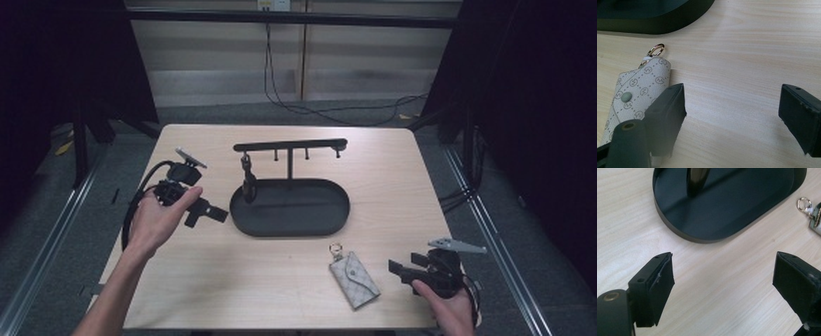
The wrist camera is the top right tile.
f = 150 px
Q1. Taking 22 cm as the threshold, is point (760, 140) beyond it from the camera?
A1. Nope

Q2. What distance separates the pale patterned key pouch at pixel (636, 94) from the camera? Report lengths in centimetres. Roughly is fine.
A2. About 15 cm

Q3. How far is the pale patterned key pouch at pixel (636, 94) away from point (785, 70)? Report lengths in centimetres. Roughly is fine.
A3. About 15 cm

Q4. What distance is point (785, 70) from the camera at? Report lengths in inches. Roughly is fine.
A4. About 6 in

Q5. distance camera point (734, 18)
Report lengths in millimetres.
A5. About 195 mm

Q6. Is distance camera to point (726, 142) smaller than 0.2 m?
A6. Yep

